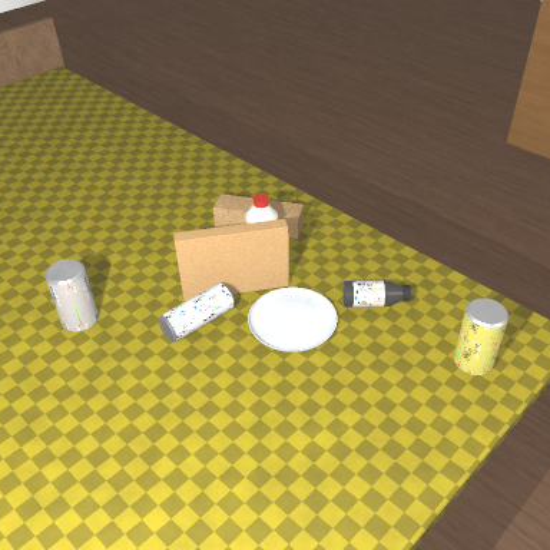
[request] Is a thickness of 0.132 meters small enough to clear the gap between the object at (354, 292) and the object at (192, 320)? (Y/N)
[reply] Y.
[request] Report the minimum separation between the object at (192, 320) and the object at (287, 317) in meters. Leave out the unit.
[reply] 0.030
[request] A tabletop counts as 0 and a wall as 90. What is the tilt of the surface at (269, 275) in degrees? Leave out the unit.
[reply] 90
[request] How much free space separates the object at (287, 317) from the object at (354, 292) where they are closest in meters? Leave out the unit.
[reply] 0.019
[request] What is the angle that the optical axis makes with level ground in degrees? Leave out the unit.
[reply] 41
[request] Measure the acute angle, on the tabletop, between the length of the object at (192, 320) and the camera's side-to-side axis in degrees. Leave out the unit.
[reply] 41
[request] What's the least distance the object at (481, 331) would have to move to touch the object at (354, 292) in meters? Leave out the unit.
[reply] 0.126
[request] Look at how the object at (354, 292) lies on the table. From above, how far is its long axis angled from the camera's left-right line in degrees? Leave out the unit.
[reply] 1
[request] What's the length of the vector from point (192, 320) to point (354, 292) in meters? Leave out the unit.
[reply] 0.294
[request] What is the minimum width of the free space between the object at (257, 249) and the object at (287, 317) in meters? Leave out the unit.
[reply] 0.016
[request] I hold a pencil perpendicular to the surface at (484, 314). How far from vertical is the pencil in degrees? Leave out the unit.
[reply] 1
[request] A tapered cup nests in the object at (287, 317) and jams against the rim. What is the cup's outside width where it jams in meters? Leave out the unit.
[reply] 0.158
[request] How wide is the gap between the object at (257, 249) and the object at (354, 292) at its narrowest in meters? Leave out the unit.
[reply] 0.106
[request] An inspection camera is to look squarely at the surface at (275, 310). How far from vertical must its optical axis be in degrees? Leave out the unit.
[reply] 0
